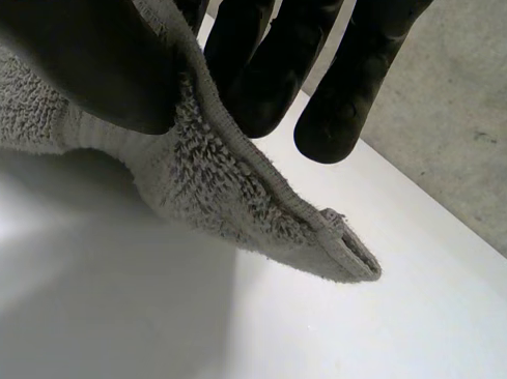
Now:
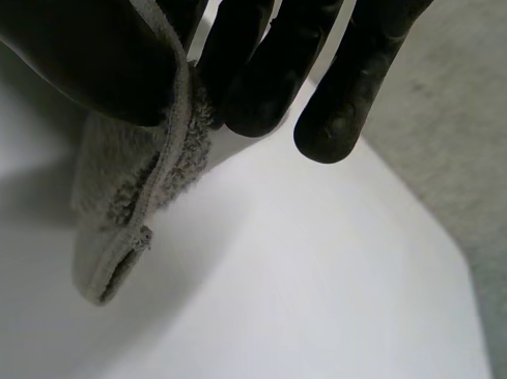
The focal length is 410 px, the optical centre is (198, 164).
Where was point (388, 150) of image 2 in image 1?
[457, 202]
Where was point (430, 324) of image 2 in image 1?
out of view
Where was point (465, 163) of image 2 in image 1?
out of view
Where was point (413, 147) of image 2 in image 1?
[485, 197]
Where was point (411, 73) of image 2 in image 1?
[470, 120]
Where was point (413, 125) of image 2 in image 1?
[481, 174]
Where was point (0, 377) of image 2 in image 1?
out of view
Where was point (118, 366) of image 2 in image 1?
out of view
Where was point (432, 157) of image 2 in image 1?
out of view
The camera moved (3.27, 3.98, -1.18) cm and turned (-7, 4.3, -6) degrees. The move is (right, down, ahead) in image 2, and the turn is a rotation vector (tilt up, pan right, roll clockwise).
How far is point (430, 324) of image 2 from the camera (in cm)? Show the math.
Same point in image 1: out of view, so can't triangulate
Depth ≈ 36.6 cm
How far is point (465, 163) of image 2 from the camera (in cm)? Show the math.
Same point in image 1: out of view, so can't triangulate
Depth ≈ 58.8 cm
